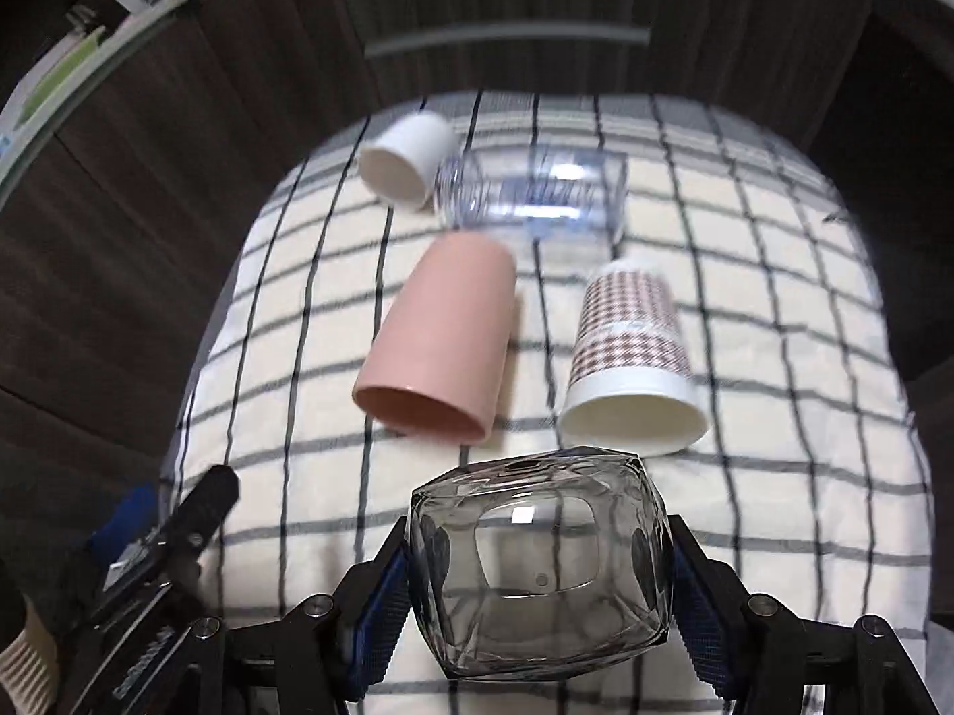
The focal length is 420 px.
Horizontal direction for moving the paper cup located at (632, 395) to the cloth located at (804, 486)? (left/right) right
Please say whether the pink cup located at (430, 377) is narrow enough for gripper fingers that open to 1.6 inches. no
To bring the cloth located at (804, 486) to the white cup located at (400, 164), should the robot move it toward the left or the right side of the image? left
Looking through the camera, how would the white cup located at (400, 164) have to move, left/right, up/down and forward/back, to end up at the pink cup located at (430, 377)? 2.2 inches to the right, then 6.6 inches down, then 2.9 inches back
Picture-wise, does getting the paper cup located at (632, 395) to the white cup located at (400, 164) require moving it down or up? up
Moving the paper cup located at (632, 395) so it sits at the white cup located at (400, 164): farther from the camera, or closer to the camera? farther
